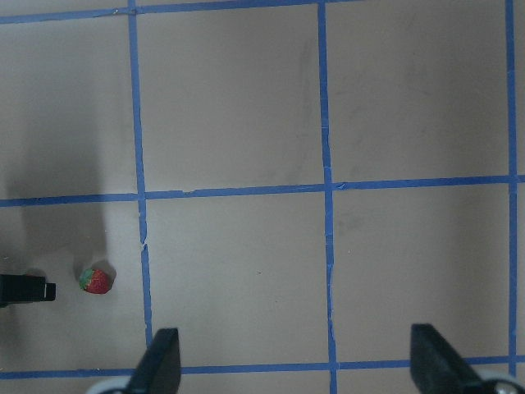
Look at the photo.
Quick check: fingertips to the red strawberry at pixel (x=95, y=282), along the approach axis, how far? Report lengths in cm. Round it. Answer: Approximately 31 cm.
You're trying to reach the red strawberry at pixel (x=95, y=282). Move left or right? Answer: Left.
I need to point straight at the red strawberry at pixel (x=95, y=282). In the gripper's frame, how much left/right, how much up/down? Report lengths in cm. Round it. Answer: Left: 23 cm and down: 8 cm.
